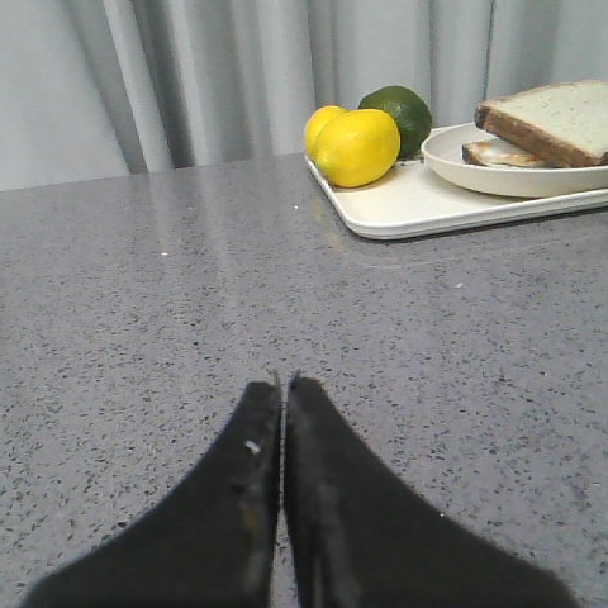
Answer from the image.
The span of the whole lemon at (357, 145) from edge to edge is 0.073 metres.
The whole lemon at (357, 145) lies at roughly 0.508 metres from the camera.
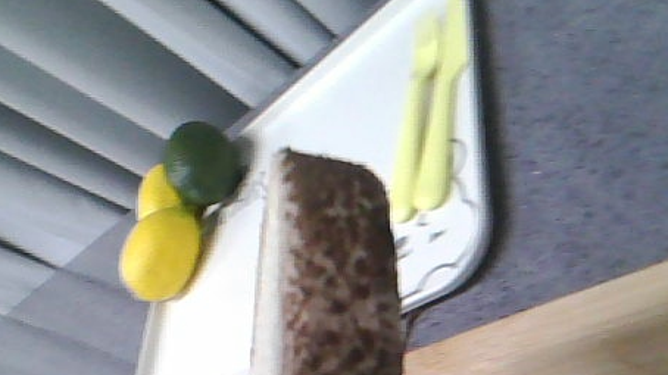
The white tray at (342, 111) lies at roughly 0.543 metres from the camera.
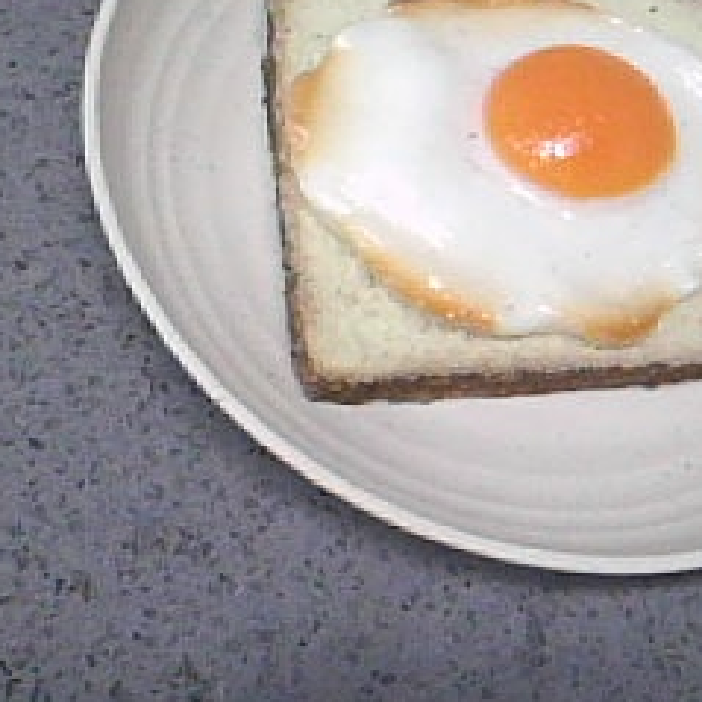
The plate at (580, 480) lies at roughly 0.289 metres from the camera.
